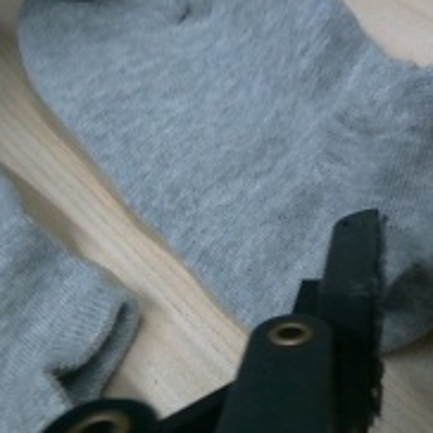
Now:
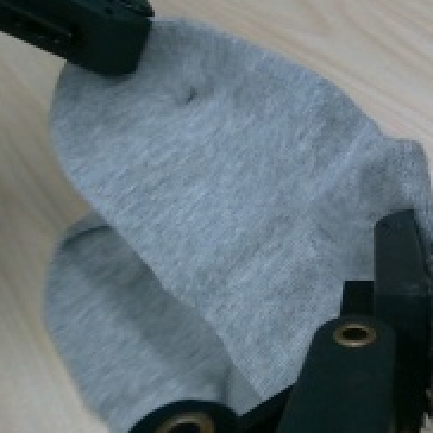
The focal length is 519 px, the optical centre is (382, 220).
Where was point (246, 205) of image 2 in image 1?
moved
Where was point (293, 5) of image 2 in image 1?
out of view
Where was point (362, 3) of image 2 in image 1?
out of view
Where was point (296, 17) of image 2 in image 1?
out of view
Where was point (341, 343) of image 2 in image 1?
on the gripper
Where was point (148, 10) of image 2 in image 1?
moved
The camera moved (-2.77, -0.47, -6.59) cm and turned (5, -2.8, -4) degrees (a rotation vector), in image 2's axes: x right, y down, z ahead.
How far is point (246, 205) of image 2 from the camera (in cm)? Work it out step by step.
Same point in image 1: it moved, so can't triangulate
Depth by eye: about 16.1 cm
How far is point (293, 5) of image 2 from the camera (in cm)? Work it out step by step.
Same point in image 1: out of view, so can't triangulate
Depth by eye: about 28.6 cm
